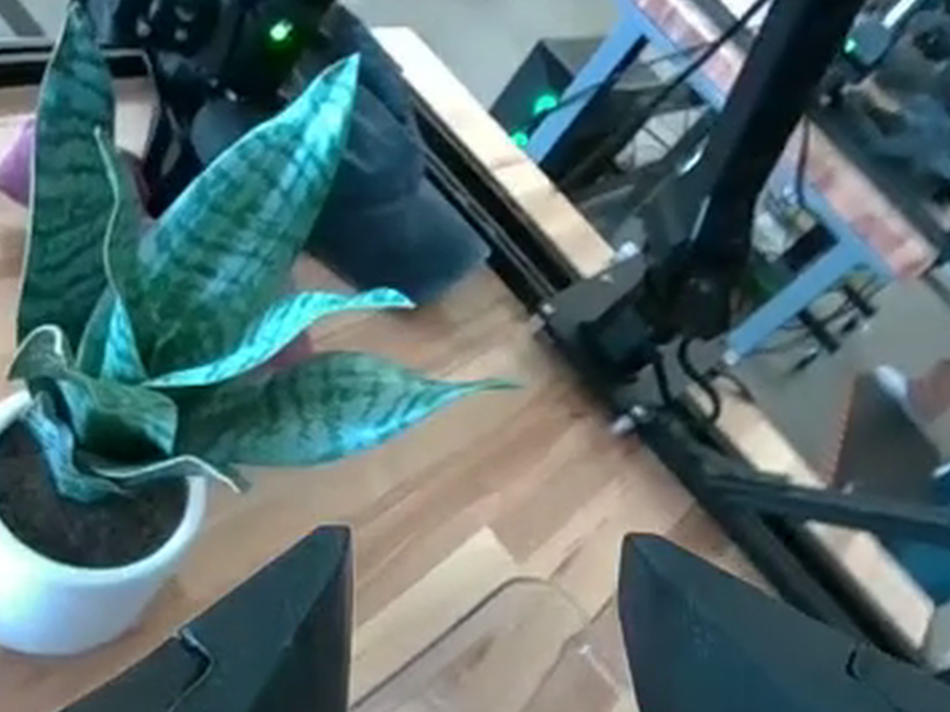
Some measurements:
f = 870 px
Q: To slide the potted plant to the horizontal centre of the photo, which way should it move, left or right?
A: right
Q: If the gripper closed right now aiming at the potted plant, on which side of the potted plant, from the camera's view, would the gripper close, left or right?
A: right
